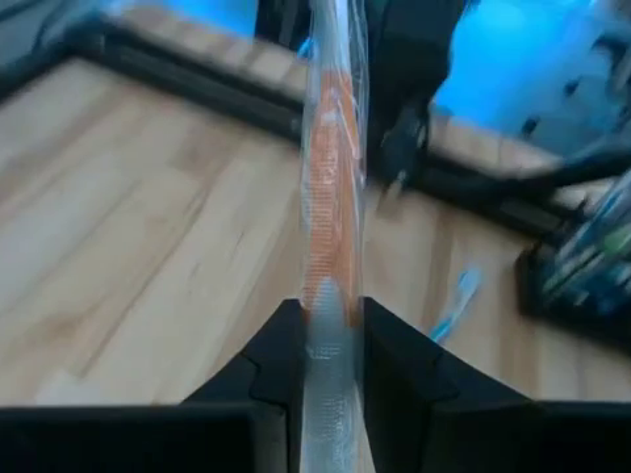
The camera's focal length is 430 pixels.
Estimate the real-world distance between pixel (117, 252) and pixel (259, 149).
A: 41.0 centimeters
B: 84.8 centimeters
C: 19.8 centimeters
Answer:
C: 19.8 centimeters
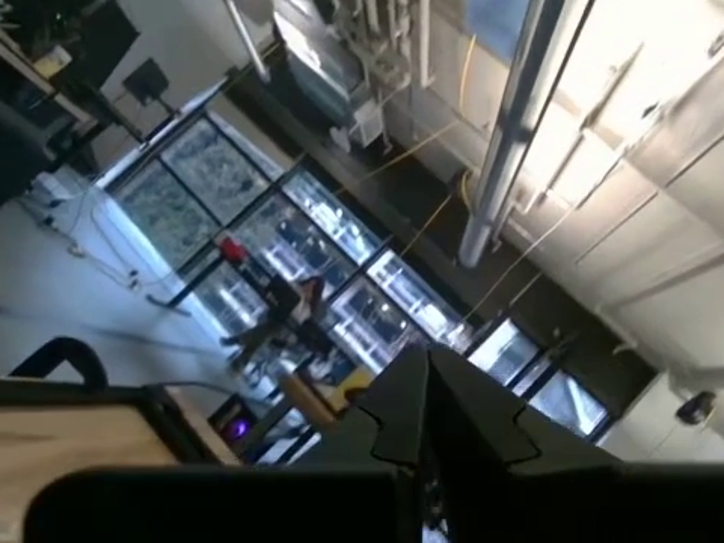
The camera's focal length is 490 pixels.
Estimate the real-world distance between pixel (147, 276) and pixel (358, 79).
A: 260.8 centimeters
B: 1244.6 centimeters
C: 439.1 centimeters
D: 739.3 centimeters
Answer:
A: 260.8 centimeters
